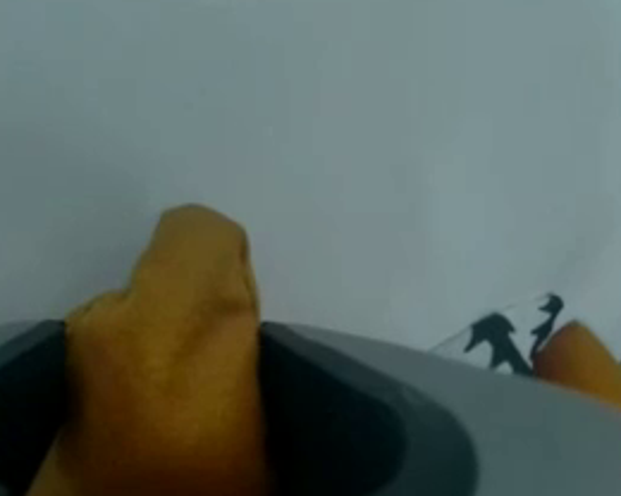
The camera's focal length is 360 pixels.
Less than 4 cm from the camera: is that where point (416, 46) is?
=> nope
Which is nearer in depth, point (366, 87) or point (120, 101)?
=> point (120, 101)
the depth at point (447, 153)?
=> 13.8 cm
Depth of point (416, 82) from the viewer?
=> 11.5 cm
I'd like to know the distance between point (120, 101) and point (447, 153).
=> 11.7 cm
Using depth, how far is point (416, 82) from point (77, 172)?
=> 11.5 cm
What's the depth to point (77, 172)?
=> 9.5 cm
Find the depth of point (189, 160).
=> 10.6 cm
